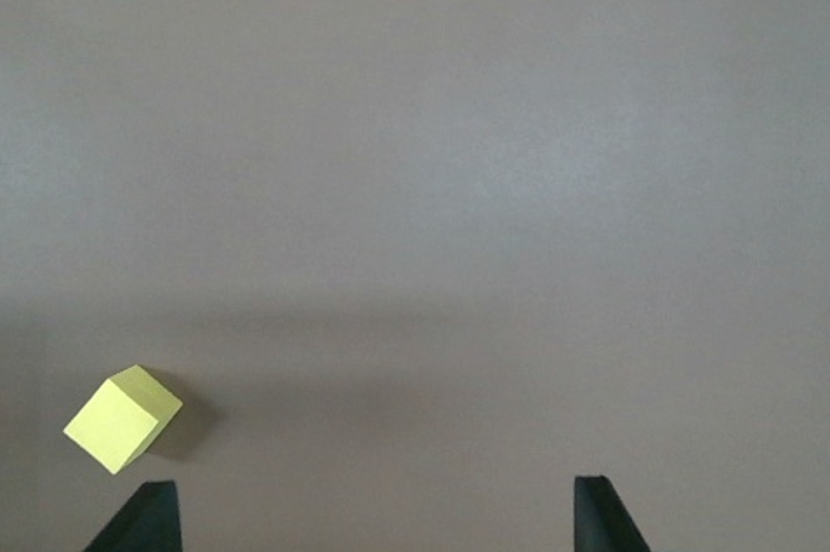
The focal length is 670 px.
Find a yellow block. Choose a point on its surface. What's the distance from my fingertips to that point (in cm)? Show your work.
Where the fingertips would meet: pixel (378, 487), depth ~ 16.4 cm
Yellow block: pixel (131, 408), depth ~ 58.0 cm
Ahead = object depth - fingertip depth = 58.0 - 16.4 = 41.6 cm
Right of the fingertips ~ -24.2 cm
Down from the fingertips ~ 8.5 cm
Total distance = sqrt(ahead**2 + right**2 + down**2) = sqrt(41.6**2 + (-24.2)**2 + 8.5**2) = 48.9 cm
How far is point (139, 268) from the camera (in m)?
0.637
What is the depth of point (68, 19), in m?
0.632
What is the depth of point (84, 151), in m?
0.635
